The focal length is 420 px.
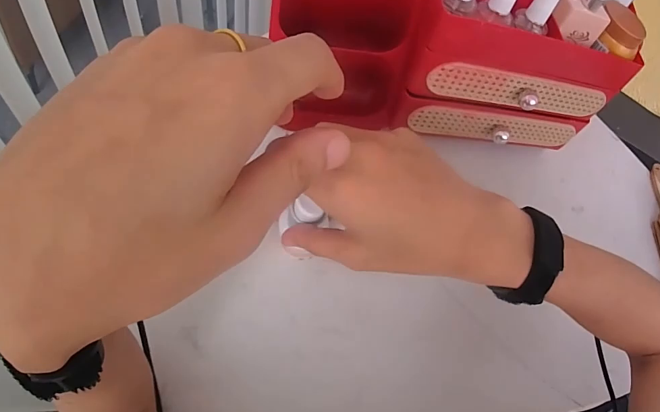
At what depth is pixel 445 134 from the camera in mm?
406

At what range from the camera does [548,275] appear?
0.23 meters

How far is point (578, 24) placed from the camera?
27.9 cm

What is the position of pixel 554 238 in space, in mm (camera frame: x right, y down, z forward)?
(139, 23, 233)

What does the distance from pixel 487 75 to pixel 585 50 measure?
93 mm

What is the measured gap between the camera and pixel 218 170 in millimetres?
102

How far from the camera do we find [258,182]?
12.8cm

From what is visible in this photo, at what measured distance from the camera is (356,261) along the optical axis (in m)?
0.25

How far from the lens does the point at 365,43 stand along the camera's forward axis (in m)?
0.39

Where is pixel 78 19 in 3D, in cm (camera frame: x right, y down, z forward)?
(-34.3, -23.2, 43.8)

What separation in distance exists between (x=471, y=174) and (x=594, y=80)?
16.4cm

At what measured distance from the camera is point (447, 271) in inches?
8.87

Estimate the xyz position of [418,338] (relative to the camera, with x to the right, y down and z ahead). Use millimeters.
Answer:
(75, 119, 350)

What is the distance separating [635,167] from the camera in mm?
473
